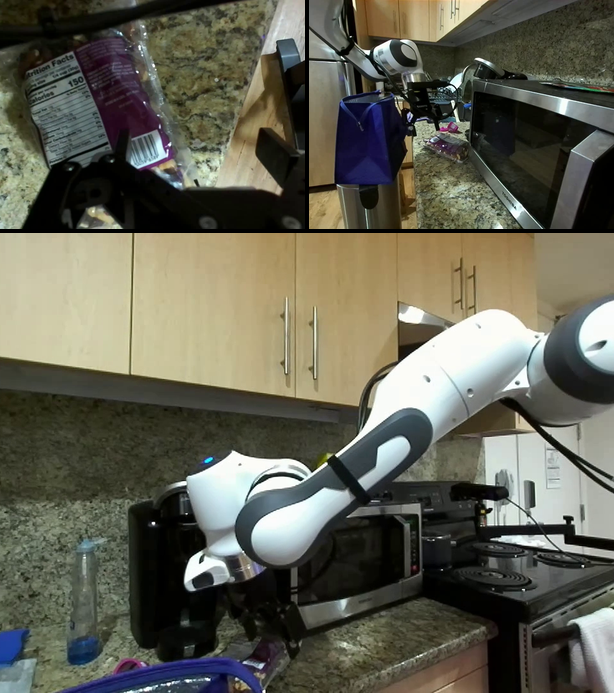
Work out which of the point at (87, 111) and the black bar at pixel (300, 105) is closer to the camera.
The point at (87, 111)
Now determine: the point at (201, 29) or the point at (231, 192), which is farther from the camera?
The point at (201, 29)
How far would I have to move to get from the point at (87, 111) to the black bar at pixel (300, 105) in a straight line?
About 104.5 cm
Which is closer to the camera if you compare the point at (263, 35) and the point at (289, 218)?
The point at (289, 218)
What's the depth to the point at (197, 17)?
About 25.2 cm
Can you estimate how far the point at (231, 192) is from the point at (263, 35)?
About 21.3 cm
